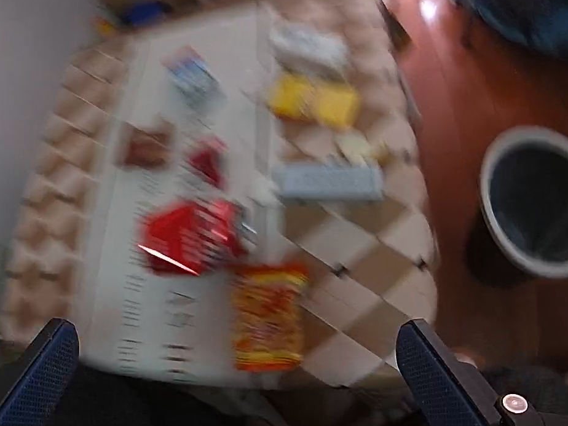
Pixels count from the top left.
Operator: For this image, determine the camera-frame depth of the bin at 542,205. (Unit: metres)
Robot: 0.57 metres
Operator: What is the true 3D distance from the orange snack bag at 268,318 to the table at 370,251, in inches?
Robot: 5 inches
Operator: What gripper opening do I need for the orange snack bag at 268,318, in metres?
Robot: 0.06 metres
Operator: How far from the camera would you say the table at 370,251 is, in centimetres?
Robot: 36 centimetres
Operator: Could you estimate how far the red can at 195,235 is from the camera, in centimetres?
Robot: 37 centimetres
